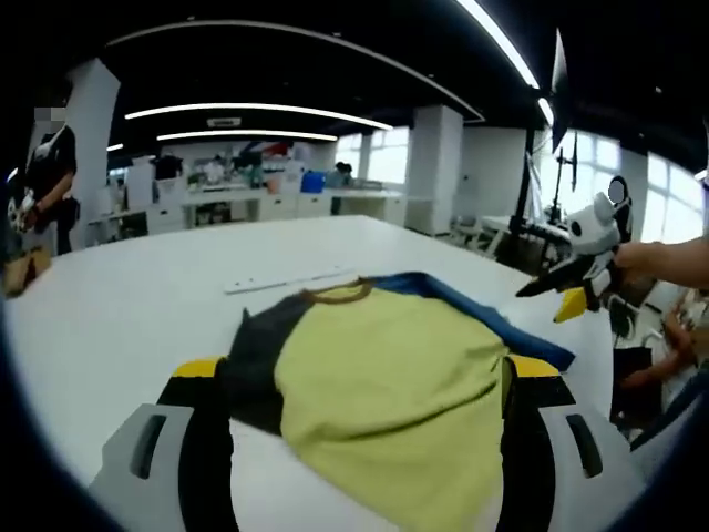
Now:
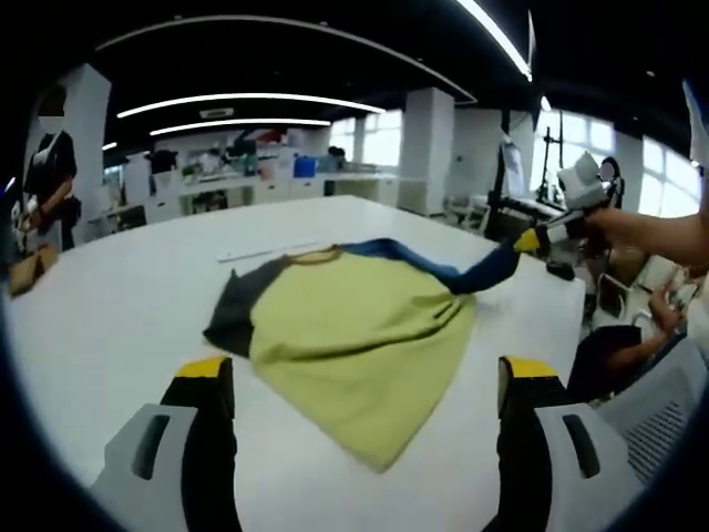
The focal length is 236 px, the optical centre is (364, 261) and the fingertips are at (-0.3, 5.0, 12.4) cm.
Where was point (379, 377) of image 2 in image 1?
[443, 452]
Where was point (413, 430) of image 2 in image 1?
[479, 508]
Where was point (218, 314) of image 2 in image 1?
[233, 372]
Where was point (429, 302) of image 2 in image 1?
[482, 353]
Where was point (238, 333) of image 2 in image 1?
[263, 402]
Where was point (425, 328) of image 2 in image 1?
[484, 386]
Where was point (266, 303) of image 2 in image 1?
[291, 357]
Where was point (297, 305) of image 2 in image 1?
[330, 361]
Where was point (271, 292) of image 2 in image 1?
[296, 341]
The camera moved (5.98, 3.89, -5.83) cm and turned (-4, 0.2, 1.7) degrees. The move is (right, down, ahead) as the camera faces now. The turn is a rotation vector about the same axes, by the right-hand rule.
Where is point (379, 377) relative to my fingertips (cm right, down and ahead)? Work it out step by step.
In image 1: (443, 452)
Lens distortion: too large to triangulate
Estimated depth: about 22.1 cm
Right of the camera: about 1.5 cm
Down from the camera: about 11.9 cm
From the fingertips = (right, down, depth) - fingertips = (1.5, 11.9, 22.1) - (-0.3, 5.0, 12.4) = (1.8, 6.9, 9.7) cm
Between the fingers? no
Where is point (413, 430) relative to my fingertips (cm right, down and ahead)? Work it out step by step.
In image 1: (479, 508)
Lens distortion: too large to triangulate
Estimated depth: about 16.3 cm
Right of the camera: about 4.3 cm
Down from the camera: about 14.7 cm
From the fingertips = (right, down, depth) - fingertips = (4.3, 14.7, 16.3) - (-0.3, 5.0, 12.4) = (4.6, 9.7, 3.9) cm
Between the fingers? no
